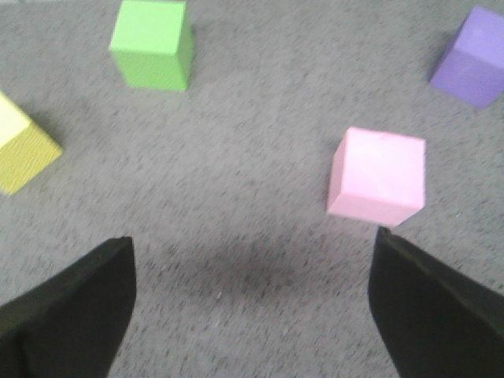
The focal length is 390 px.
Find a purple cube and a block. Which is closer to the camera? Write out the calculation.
Purple cube: at (469, 72), depth ≈ 36.7 cm
Block: at (379, 171), depth ≈ 30.4 cm
Compare the depths: 30.4 < 36.7
Closer to the camera: block
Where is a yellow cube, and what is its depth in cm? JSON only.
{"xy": [28, 150], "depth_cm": 33.5}
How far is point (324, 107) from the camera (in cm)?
39.5
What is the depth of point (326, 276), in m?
0.331
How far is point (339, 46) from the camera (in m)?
0.425
